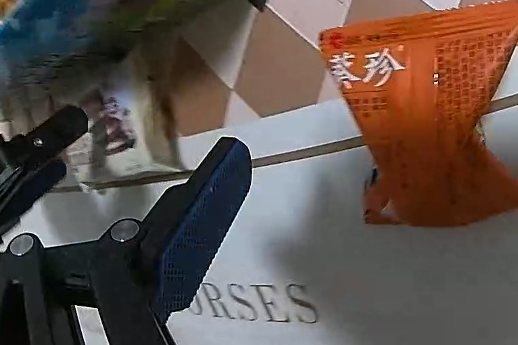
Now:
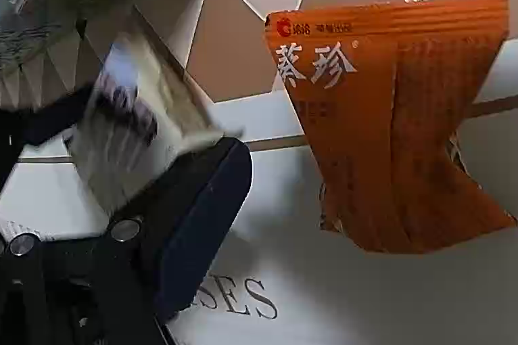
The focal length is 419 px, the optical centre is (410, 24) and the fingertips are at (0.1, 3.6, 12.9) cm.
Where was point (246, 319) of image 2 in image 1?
[286, 327]
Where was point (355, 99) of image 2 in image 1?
[403, 92]
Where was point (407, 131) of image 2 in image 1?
[449, 112]
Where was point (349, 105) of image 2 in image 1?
[398, 97]
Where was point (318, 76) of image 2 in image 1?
[370, 76]
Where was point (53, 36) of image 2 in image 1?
[91, 64]
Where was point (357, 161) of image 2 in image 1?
[407, 143]
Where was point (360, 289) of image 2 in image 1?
[395, 284]
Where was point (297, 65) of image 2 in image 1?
[351, 70]
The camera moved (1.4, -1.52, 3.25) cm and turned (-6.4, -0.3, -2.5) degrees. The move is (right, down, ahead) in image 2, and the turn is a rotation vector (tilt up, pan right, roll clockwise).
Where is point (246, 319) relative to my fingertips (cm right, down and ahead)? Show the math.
Same point in image 1: (286, 327)
Lens distortion: too large to triangulate
Depth by eye: about 19.2 cm
Right of the camera: about -9.9 cm
Down from the camera: about 17.8 cm
Offset = (right, down, depth) - fingertips = (-9.9, 17.8, 19.2) - (0.1, 3.6, 12.9) = (-10.0, 14.2, 6.3) cm
Would the fingertips close on that exact spot? no
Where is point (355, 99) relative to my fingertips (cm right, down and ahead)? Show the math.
Same point in image 1: (403, 92)
Lens distortion: small
With the camera's turn undone = (403, 92) rotated by (6.4, 0.3, 2.5) degrees = (403, 44)
Parallax in y = 44 - 99 = -55 px
Pixels from centre = 44 - 24 = 20 px
Depth = (focal length * move down - pixels from centre * move ahead) / parallax = (419 * (-1.52) - 20 * 3.25) / (-55) = (-636.88 - 65) / (-55) = -701.88 / (-55) = 12.8 cm
Right of the camera = (x - centre x) * depth / focal length = (355 - 410) * 12.8 / 419 = -1.7 cm
Down from the camera = (y - centre y) * depth / focal length = (99 - 24) * 12.8 / 419 = 2.3 cm
Offset = (right, down, depth) - fingertips = (-1.7, 2.3, 12.8) - (0.1, 3.6, 12.9) = (-1.8, -1.3, -0.1) cm
Would the fingertips close on that exact spot? maybe
